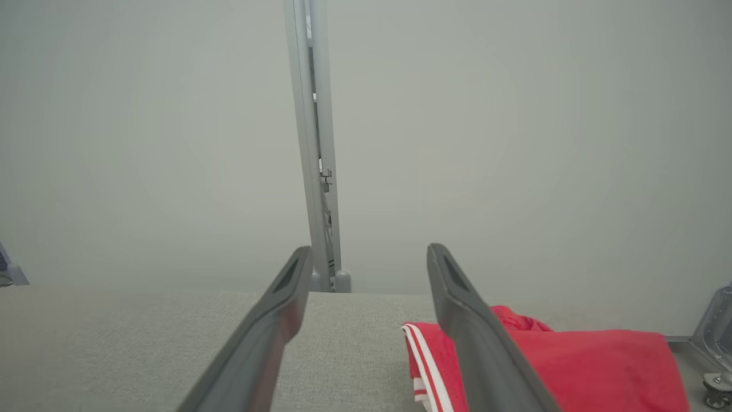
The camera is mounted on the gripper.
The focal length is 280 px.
Q1. Estimate how far from the lens pixel (494,30) is. Measure in inches.
A1. 19.2 inches from the camera.

Q2. depth check: the garment at (572,361) beyond pixel (595,150)? Yes or no?
A2. no

Q3. As seen in the photo, which lies farther from the camera: pixel (117,256) or pixel (140,36)?
A3. Pixel (117,256).

Q4. Camera distance of pixel (171,113) in inches?
A4. Roughly 23.5 inches from the viewpoint.

Q5. How far off is pixel (635,157) from whoever took this picture in inches?
A5. Around 20.9 inches.

